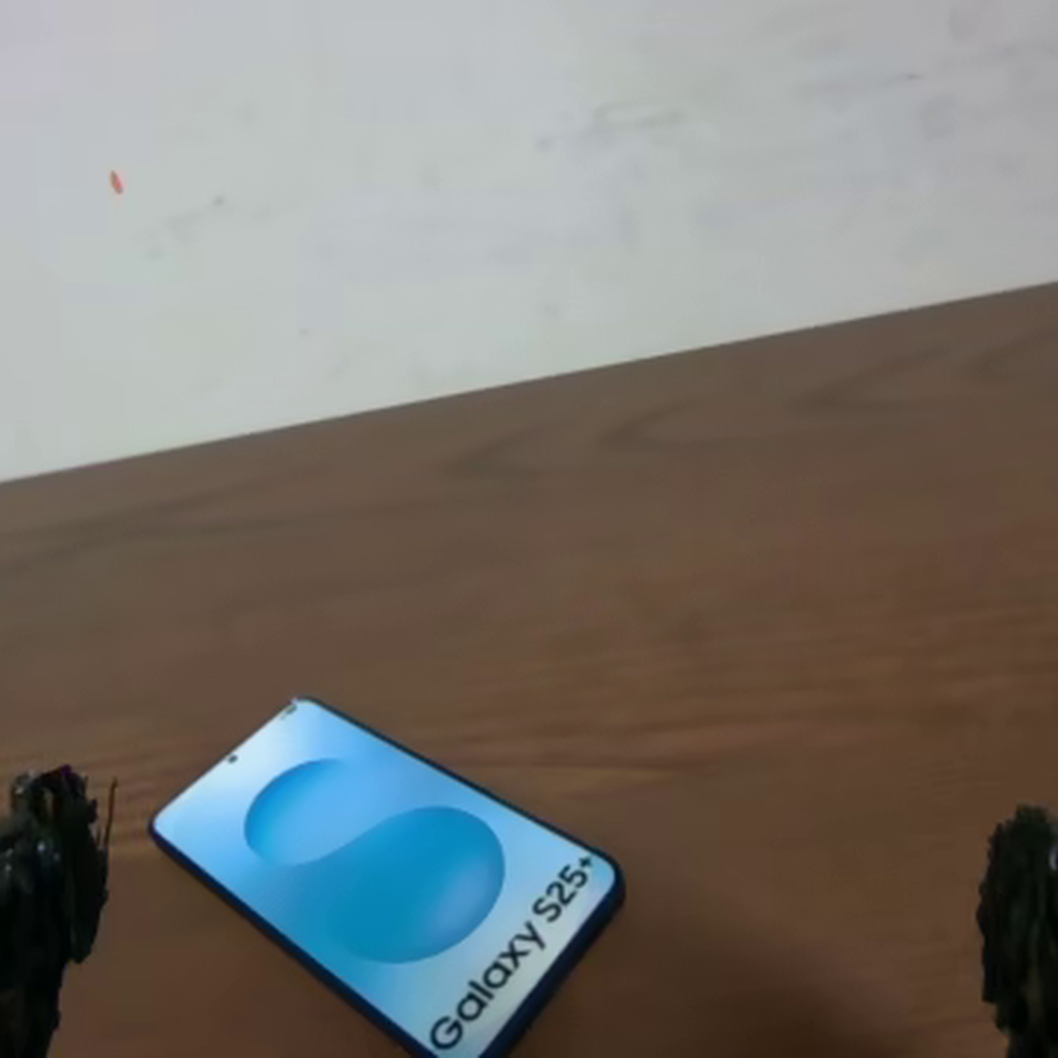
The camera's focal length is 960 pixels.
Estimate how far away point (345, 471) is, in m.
0.56
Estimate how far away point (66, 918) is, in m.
0.10
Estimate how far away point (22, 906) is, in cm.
8.7
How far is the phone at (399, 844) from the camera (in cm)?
29.8
